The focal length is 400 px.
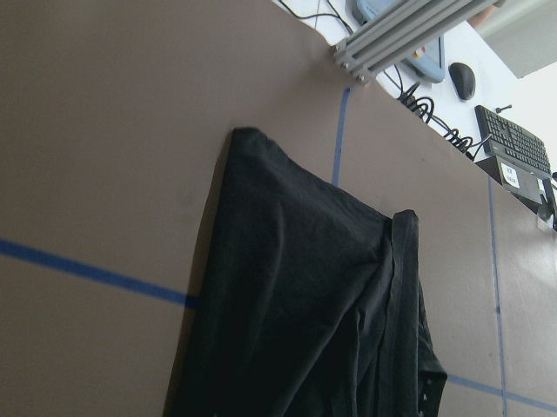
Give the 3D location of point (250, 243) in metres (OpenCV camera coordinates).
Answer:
(-0.028, 0.032, 0.389)

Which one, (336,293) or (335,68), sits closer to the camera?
(336,293)

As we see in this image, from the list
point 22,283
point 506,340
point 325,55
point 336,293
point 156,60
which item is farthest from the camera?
point 506,340

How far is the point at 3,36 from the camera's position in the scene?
302 millimetres

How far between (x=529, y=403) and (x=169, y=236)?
667 mm

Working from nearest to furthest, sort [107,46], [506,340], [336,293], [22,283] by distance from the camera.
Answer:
[22,283]
[107,46]
[336,293]
[506,340]

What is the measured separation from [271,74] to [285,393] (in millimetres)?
346

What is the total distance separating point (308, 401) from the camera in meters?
0.38

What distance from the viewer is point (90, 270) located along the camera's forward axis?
29.7 cm

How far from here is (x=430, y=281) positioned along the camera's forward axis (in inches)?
22.59

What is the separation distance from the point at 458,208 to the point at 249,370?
0.48 meters

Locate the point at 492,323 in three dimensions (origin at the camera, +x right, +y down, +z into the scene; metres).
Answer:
(0.343, 0.182, 0.651)

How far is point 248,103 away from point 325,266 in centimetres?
19.8

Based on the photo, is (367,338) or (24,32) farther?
(367,338)

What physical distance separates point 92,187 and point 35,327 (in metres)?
0.11

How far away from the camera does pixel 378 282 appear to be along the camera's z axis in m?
0.49

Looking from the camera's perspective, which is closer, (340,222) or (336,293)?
(336,293)

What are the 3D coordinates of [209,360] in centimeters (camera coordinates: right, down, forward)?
(-5.8, 12.4, 33.4)

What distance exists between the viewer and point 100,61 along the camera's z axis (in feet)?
1.14

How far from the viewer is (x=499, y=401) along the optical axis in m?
0.61

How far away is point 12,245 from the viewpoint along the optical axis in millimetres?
271

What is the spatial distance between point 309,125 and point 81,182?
10.94 inches

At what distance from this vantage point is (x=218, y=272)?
0.36m
